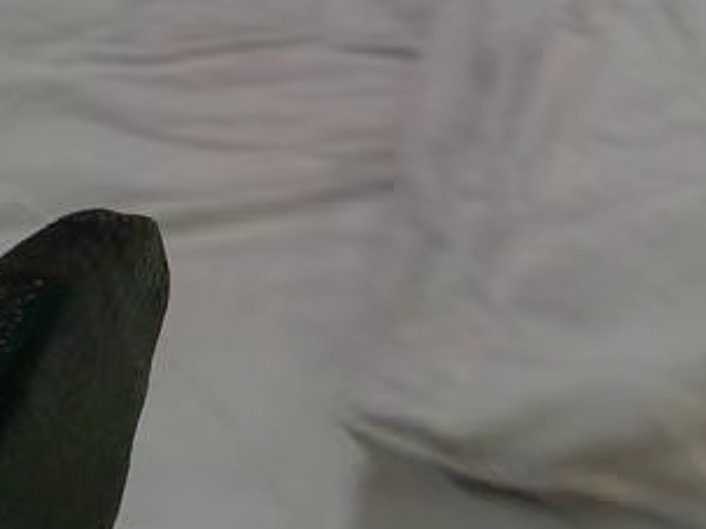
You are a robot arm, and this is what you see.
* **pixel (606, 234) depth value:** 326 millimeters
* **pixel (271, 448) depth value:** 350 millimeters
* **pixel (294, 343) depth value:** 376 millimeters
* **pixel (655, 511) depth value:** 304 millimeters
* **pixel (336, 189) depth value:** 426 millimeters
